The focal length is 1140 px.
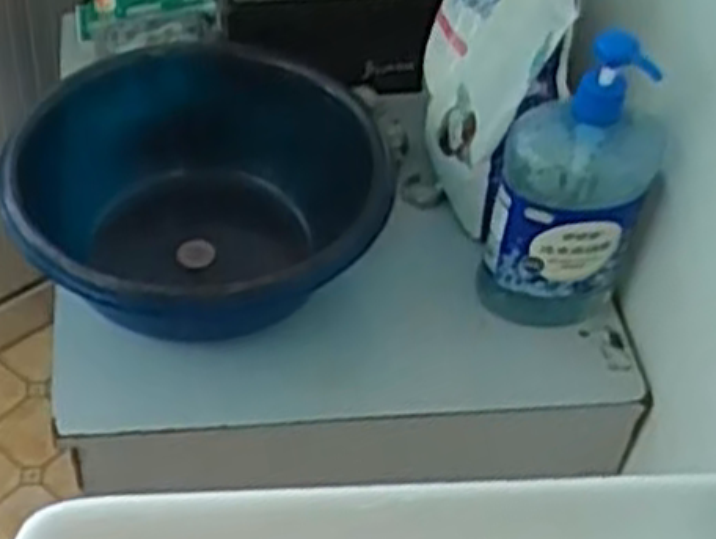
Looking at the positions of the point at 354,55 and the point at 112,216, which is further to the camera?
the point at 354,55

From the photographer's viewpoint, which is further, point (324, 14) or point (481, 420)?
point (324, 14)

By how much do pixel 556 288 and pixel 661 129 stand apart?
0.158m

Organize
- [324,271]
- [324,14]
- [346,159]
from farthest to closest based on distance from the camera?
[324,14], [346,159], [324,271]

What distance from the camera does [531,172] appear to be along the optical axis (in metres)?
0.988

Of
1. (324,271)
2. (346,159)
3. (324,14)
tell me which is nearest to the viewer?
(324,271)

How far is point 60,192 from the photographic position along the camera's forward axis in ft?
3.664

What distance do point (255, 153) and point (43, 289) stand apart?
0.608 meters

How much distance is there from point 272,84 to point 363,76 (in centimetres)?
23.6

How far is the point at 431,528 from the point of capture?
0.500 metres

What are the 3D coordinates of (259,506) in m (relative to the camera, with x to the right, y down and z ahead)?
(-0.042, 0.103, 0.492)

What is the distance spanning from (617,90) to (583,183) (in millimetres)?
76

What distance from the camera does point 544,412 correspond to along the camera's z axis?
98.8 cm

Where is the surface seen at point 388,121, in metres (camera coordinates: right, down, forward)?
(0.029, -0.153, 1.222)

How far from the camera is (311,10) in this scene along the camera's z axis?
1.205m

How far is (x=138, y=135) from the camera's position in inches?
44.19

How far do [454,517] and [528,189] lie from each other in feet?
1.723

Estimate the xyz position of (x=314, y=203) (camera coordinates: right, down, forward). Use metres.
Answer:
(-0.043, -0.063, 1.122)

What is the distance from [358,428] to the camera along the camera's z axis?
968 mm

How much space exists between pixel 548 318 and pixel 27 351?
2.982 feet

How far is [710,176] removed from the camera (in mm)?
978

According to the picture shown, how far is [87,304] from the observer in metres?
0.895
